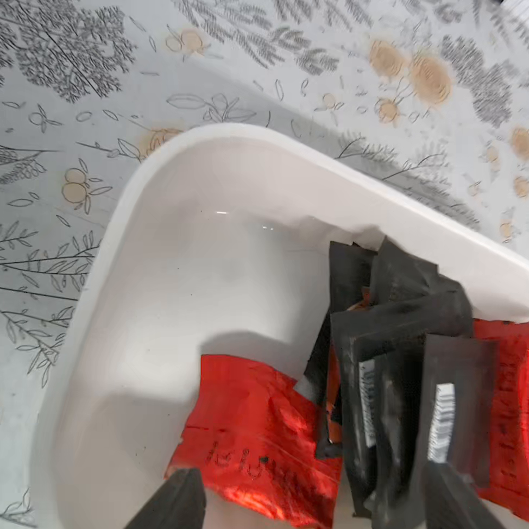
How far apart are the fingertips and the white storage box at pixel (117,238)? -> 9.2 centimeters
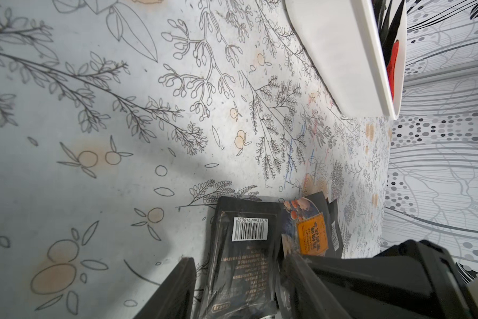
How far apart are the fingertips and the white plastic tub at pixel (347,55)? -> 20.1 centimeters
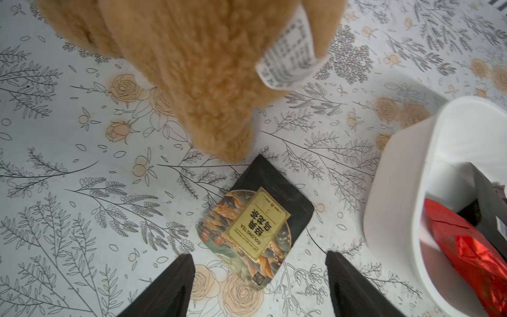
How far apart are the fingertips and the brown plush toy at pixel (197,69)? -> 9.1 centimeters
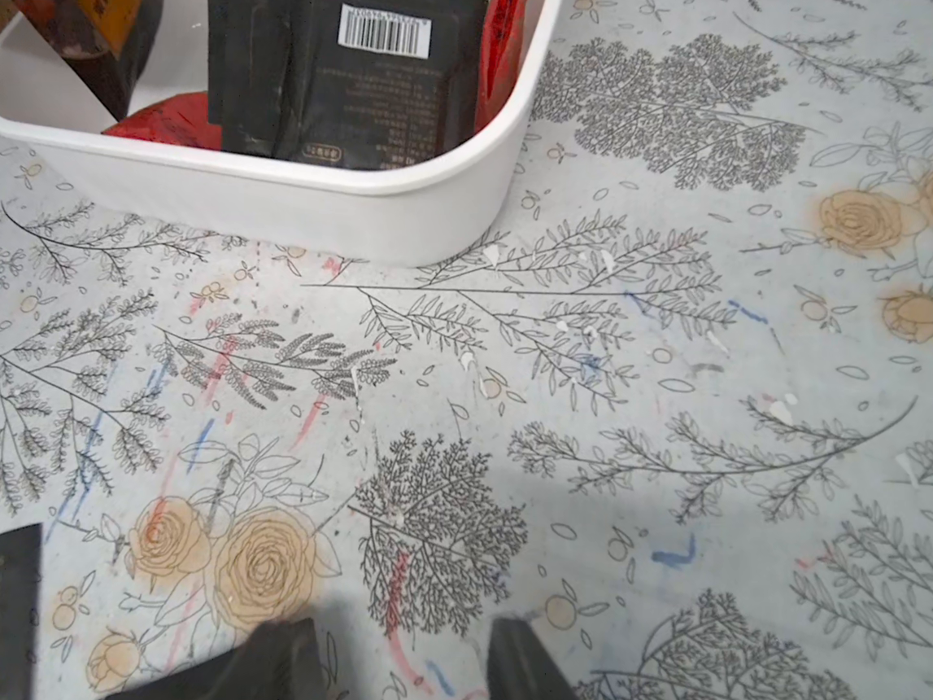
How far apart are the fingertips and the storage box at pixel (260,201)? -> 15.8 centimeters
